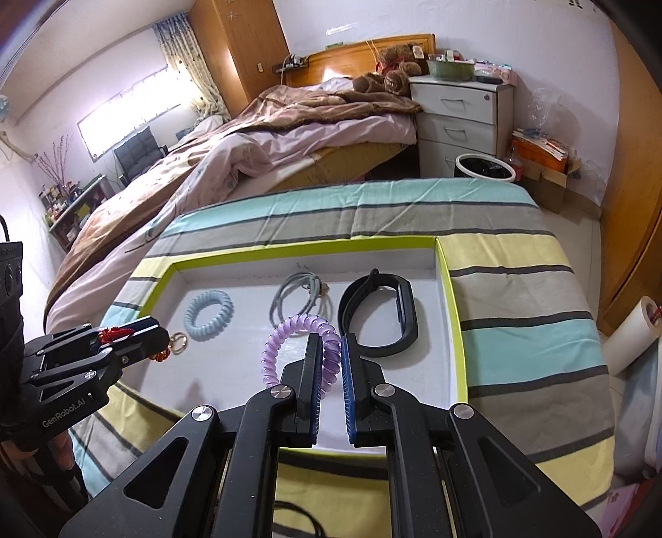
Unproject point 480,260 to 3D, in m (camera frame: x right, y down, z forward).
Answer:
(0.132, -0.015, 0.194)

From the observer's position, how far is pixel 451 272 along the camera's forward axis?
0.645ft

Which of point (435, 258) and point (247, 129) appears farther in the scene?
point (247, 129)

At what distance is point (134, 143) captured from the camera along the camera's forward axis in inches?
66.28

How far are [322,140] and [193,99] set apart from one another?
2.334 meters

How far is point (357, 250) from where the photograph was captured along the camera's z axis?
205 millimetres

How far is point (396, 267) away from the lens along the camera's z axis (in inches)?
8.06

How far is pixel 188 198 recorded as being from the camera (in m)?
0.571

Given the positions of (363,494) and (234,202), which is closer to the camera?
(363,494)

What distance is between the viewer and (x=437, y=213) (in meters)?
0.250

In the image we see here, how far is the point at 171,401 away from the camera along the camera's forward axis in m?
0.168

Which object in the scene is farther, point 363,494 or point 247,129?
point 247,129

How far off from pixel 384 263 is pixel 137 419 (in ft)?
0.889

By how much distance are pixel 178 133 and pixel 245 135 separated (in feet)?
7.285

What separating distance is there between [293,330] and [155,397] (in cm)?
16.1

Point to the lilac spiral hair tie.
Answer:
[287, 331]

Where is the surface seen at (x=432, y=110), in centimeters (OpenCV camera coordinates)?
(44.1, -71.2, 84.8)

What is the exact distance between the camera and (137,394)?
0.143 meters
